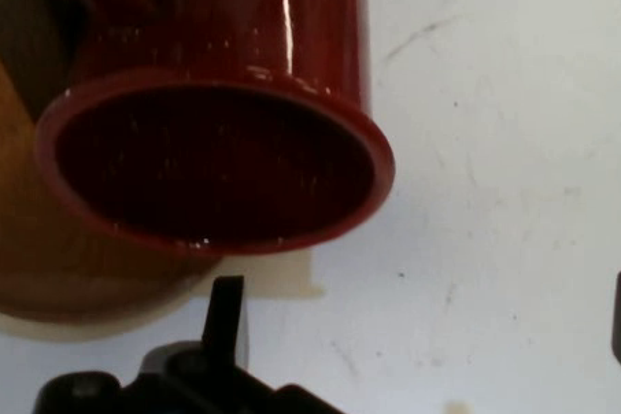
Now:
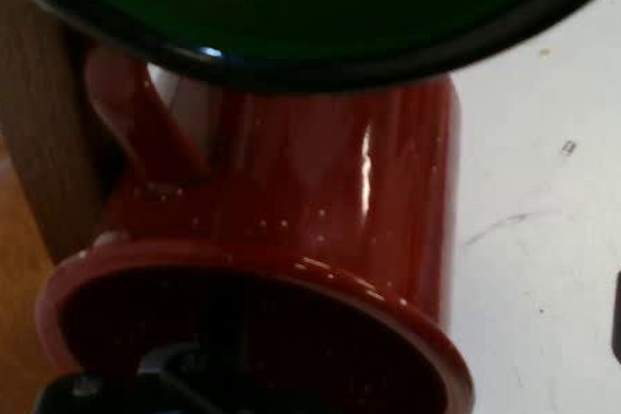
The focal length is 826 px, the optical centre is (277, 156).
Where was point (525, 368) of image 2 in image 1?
[447, 152]
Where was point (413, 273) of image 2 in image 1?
[335, 69]
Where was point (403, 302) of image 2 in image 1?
[329, 92]
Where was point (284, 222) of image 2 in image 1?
[226, 42]
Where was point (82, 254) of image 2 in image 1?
[68, 92]
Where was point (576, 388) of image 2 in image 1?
[489, 161]
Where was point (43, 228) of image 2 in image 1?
[20, 89]
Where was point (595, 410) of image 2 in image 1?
[506, 176]
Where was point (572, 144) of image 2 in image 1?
out of view
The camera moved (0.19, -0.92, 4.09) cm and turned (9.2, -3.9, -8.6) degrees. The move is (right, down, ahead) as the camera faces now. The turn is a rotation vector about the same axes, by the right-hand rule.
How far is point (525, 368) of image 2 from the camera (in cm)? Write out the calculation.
Same point in image 1: (447, 152)
Lens distortion: small
Without the rotation = (447, 152) rotated by (-9.2, 3.9, 8.6) degrees = (498, 317)
Parallax in y = 317 − 368 = -51 px
Pixels from centre = 317 − 156 = 161 px
Depth = (focal length × move down − pixels from centre × move ahead) ÷ parallax = (826 × (-0.92) − 161 × 4.09) ÷ (-51) = (-759.92 − 658.49) ÷ (-51) = -1418.41 ÷ (-51) = 27.8 cm
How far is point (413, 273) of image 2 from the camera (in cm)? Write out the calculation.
Same point in image 1: (335, 69)
Lens distortion: small
Without the rotation = (335, 69) rotated by (-9.2, 3.9, 8.6) degrees = (394, 215)
Parallax in y = 215 − 273 = -58 px
Pixels from centre = 215 − 156 = 59 px
Depth = (focal length × move down − pixels from centre × move ahead) ÷ parallax = (826 × (-0.92) − 59 × 4.09) ÷ (-58) = (-759.92 − 241.31) ÷ (-58) = -1001.23 ÷ (-58) = 17.3 cm
